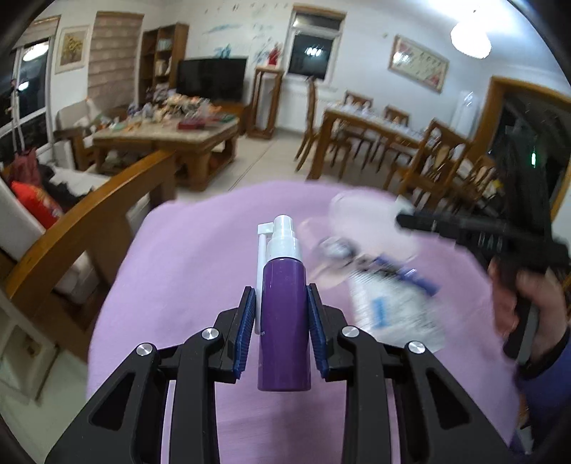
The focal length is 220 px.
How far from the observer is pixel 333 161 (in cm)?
281.9

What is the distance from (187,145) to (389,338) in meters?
1.76

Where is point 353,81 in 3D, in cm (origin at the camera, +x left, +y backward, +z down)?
(-121.0, -285.1, -266.0)

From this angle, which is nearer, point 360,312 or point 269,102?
point 360,312

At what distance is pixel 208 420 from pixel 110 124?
3.13 meters

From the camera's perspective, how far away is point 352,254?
11.12 inches

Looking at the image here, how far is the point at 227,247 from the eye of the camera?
257mm

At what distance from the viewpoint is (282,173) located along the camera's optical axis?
7.753ft

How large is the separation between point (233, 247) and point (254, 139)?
333.4 cm

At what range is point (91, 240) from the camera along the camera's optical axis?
1.741 feet

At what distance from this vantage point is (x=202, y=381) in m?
0.05

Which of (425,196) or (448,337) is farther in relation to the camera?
(425,196)

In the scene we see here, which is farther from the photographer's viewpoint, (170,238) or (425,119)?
(425,119)

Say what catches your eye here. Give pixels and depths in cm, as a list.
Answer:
- purple spray bottle [284, 321]: 10.1 cm
- white wrapper [396, 318]: 19.1 cm
- purple cloth [186, 278]: 21.3 cm

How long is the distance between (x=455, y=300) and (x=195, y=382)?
1.155ft

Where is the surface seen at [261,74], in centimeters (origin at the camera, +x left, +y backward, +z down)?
(30.1, -270.8, -257.9)

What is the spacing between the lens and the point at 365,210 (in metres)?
0.38

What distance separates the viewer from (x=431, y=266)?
11.78 inches
